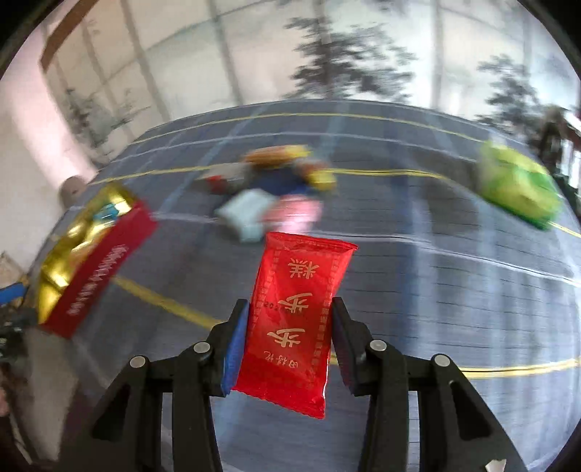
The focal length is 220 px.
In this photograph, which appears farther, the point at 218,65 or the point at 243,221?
the point at 218,65

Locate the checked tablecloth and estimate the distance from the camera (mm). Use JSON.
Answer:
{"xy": [454, 291], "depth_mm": 150}

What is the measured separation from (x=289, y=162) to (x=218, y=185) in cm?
9.6

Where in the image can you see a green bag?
(515, 185)

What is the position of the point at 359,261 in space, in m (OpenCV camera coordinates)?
(0.062, 0.014, 0.190)

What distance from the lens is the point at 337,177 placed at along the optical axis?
265mm

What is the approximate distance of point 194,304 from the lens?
0.19 metres

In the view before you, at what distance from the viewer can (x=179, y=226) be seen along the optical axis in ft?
0.88

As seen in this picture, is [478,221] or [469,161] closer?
[478,221]

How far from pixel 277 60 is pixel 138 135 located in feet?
3.78

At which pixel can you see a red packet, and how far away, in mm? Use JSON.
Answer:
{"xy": [290, 319], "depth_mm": 108}

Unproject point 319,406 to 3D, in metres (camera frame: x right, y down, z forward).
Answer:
(0.014, 0.075, 0.084)

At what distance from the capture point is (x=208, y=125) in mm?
497

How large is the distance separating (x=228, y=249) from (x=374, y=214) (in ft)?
0.51

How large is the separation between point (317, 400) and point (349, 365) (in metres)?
0.03

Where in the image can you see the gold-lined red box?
(90,261)

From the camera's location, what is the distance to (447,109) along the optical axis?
71.2 cm

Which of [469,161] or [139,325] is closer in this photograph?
[139,325]

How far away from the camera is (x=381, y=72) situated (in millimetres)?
677

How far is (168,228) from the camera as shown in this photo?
0.884 ft

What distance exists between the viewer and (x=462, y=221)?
0.18 metres
